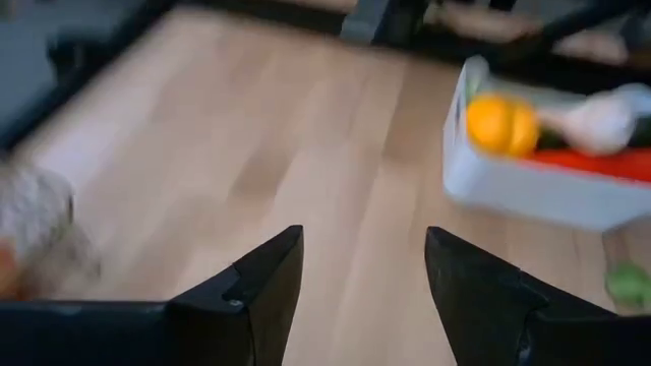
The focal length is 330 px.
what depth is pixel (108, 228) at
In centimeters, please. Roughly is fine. Maybe 31 cm.
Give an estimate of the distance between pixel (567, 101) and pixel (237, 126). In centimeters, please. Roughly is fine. About 43 cm.
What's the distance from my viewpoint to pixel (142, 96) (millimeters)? I'd estimate 418 mm.
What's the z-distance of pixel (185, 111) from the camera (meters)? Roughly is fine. 0.41 m from the camera.
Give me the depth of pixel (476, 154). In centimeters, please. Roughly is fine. I'd say 28 cm.
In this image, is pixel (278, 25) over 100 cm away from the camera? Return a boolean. False
